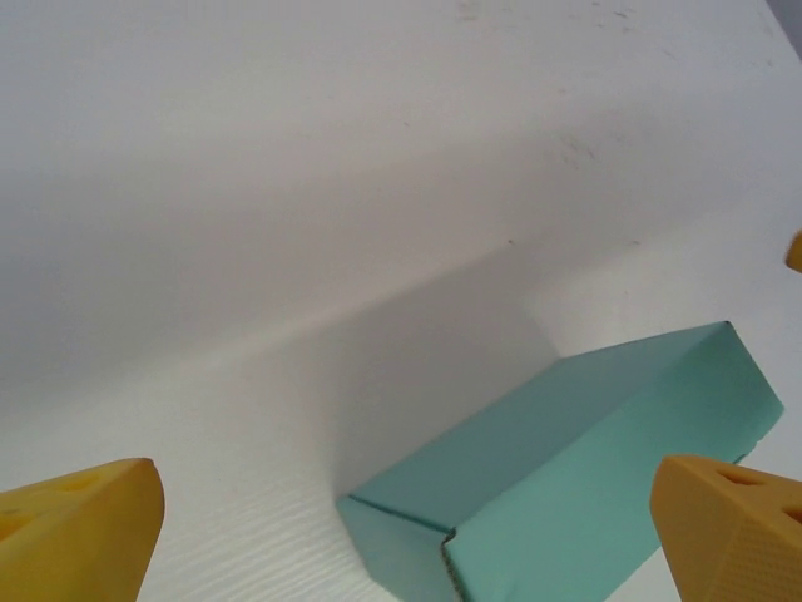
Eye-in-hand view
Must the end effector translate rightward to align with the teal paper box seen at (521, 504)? yes
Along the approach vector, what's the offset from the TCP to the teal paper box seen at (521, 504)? around 0.028 m
